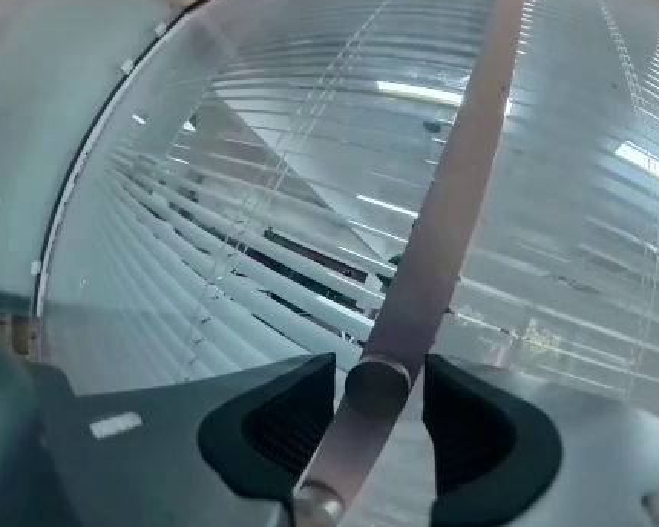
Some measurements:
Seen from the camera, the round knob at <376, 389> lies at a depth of 10.8 cm.
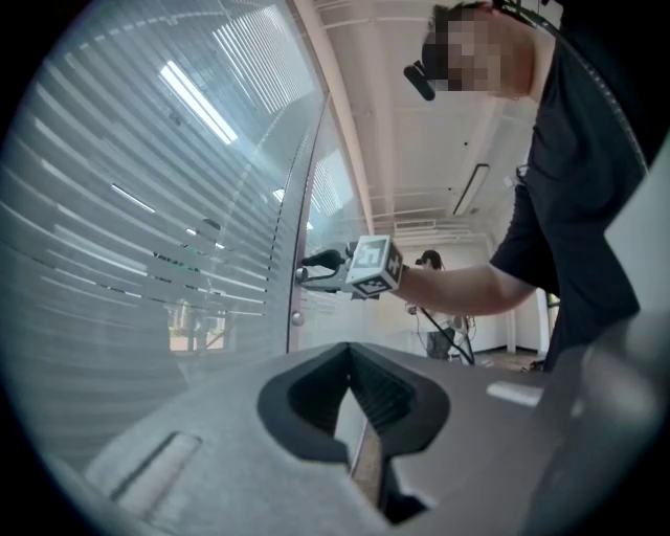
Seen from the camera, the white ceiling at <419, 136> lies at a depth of 185.8 cm.
